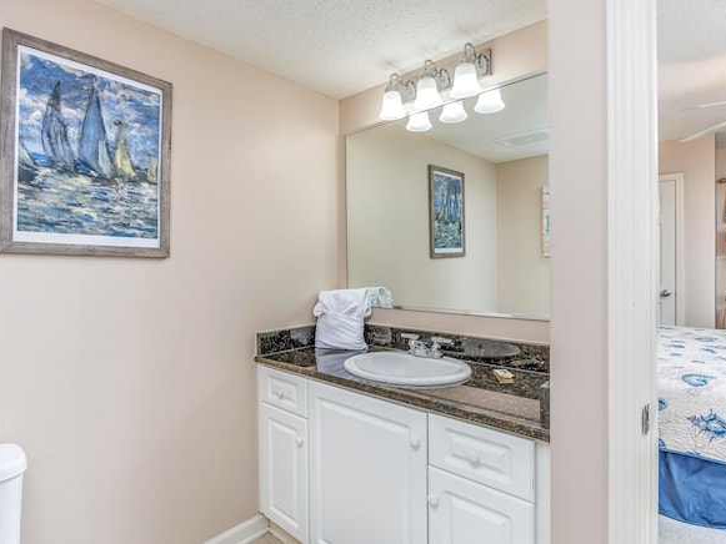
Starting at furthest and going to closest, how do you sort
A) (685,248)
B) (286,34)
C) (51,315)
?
1. (685,248)
2. (286,34)
3. (51,315)

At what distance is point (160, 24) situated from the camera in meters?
1.62

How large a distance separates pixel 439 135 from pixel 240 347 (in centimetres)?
143

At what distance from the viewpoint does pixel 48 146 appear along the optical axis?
1.38 metres

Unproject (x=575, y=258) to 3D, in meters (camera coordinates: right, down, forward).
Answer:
(0.45, -0.03, 0.83)

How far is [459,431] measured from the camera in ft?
3.94

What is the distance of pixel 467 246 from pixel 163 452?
5.31 feet

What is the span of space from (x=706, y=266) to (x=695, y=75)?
1.76 meters

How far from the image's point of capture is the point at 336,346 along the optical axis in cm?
207

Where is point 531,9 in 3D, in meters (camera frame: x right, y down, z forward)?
(0.63, -0.98, 1.47)

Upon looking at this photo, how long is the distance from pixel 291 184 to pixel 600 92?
5.20 ft

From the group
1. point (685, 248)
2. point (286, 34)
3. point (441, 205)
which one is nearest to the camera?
point (286, 34)

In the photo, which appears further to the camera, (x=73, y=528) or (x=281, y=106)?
(x=281, y=106)

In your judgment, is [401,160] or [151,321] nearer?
[151,321]

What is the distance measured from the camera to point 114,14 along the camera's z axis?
1.54m

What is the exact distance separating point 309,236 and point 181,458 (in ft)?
3.95

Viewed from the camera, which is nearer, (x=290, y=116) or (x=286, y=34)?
(x=286, y=34)

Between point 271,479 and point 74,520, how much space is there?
753 millimetres

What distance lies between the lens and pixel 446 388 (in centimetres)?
136

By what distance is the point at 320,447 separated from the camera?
1642 millimetres

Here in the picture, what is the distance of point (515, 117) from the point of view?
1.71 metres

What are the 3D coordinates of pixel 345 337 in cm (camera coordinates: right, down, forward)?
(-9, 34, 206)

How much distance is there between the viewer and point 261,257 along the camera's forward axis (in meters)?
1.99
